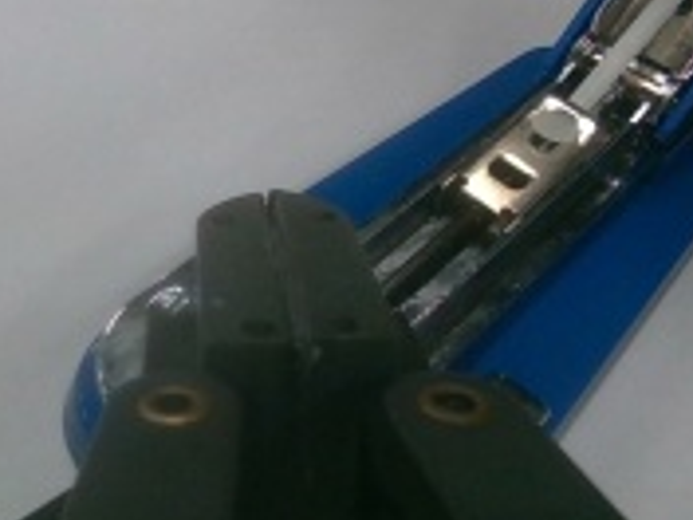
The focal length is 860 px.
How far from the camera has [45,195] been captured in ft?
0.50

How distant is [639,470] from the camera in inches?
5.63

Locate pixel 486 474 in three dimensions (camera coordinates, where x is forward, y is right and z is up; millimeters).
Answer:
(66, 10, -16)

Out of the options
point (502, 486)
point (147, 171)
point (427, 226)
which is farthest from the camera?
point (147, 171)

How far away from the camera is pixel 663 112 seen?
0.16 metres

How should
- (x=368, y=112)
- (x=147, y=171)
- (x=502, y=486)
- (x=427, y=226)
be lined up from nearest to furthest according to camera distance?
1. (x=502, y=486)
2. (x=427, y=226)
3. (x=147, y=171)
4. (x=368, y=112)

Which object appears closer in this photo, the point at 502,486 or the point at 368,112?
the point at 502,486

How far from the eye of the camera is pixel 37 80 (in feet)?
0.56

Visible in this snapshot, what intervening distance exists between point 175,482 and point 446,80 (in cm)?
14.8

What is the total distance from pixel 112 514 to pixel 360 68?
14.7cm

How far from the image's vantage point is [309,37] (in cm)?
19.6

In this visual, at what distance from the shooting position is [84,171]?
158 millimetres

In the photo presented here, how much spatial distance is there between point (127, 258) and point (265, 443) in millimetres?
76

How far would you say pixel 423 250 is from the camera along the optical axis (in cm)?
12.1

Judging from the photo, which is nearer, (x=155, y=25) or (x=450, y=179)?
(x=450, y=179)

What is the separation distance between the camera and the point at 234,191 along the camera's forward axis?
0.534 feet

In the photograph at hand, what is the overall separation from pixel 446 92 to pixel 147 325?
0.11 m

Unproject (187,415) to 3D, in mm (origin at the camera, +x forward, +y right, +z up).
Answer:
(71, -13, -13)

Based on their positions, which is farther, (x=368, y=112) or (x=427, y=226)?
(x=368, y=112)

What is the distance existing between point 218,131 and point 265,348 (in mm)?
100

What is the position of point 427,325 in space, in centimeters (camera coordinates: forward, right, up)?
(10.2, 0.9, -0.7)

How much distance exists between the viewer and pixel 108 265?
146mm

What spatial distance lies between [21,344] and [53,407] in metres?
0.01
